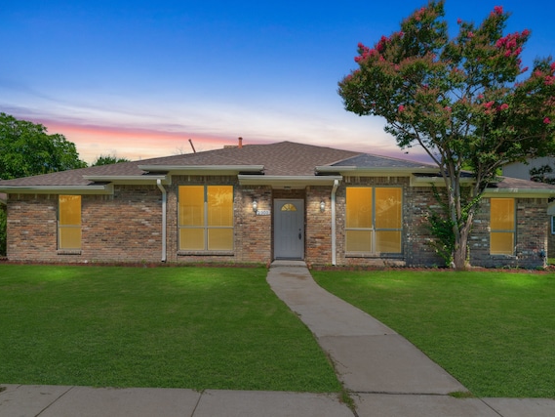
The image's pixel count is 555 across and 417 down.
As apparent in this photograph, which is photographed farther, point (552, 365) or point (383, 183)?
point (383, 183)

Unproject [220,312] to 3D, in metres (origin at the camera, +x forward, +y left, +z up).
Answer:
(7.07, 1.03, -1.88)

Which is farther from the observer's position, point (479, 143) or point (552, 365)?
point (479, 143)

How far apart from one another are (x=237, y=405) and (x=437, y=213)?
11497 millimetres

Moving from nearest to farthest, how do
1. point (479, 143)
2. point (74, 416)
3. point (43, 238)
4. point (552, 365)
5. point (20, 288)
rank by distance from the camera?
point (74, 416)
point (552, 365)
point (20, 288)
point (479, 143)
point (43, 238)

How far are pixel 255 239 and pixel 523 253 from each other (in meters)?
9.35

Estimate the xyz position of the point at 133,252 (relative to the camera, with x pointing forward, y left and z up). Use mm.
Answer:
(13705, 5101, -1553)

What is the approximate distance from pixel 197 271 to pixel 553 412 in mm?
9932

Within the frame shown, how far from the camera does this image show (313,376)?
421cm

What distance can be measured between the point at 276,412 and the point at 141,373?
5.46 feet

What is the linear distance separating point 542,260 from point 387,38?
928 centimetres

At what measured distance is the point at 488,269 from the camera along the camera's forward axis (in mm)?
13142

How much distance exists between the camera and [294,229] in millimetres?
14365

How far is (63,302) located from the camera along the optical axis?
25.3ft

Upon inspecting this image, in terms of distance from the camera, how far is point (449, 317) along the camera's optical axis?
22.3ft

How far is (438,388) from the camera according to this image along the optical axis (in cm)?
403

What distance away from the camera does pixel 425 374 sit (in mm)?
4358

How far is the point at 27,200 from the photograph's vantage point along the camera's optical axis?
1415 centimetres

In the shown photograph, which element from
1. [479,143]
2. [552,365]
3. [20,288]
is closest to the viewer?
[552,365]

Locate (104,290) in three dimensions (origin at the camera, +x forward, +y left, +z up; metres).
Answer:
(9.00, 4.01, -1.90)

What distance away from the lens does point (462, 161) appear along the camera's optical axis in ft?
41.4

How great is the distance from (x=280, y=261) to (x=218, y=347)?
27.5 ft

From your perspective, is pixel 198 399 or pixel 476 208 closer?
pixel 198 399
